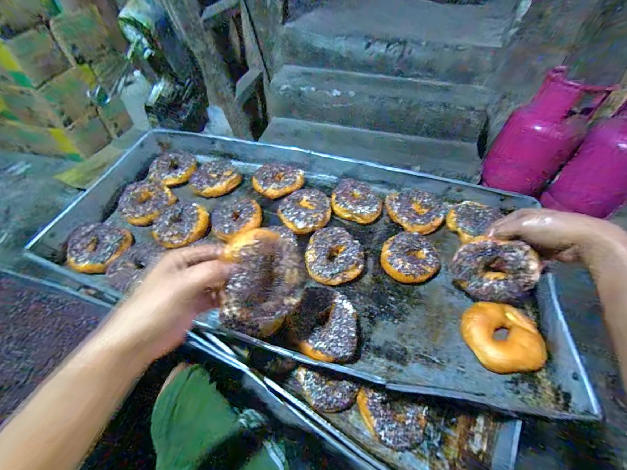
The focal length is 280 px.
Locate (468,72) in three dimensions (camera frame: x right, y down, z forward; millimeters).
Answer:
(768, -809, 1373)

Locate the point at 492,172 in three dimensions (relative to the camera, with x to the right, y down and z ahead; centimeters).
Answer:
(87.7, -30.7, 135.2)

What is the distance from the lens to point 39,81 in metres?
1.358

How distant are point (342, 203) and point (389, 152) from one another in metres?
1.138

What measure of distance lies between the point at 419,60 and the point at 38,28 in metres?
1.797

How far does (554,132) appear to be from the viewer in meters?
1.203

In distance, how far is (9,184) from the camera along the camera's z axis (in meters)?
1.489

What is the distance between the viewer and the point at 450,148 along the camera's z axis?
4.565 feet

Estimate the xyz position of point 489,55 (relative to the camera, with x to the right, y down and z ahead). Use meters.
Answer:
(0.843, -0.862, 1.327)

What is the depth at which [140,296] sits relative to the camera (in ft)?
0.758

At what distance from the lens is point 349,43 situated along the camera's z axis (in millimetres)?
1452

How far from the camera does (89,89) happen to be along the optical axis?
1555 millimetres

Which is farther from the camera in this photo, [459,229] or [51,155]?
[51,155]

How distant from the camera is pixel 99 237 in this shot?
1.606 ft

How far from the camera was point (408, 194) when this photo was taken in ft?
1.820

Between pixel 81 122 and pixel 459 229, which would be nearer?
pixel 459 229

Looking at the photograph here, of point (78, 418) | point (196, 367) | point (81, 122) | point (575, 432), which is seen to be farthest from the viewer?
point (81, 122)

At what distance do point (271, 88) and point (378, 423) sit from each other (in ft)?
4.972

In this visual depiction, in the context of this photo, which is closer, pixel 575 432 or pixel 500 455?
pixel 575 432

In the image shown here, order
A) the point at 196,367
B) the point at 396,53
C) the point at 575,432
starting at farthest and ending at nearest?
the point at 396,53 > the point at 196,367 > the point at 575,432

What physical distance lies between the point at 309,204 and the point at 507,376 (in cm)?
38.8

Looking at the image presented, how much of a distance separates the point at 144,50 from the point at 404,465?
5.891ft

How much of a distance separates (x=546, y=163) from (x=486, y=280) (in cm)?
116.2
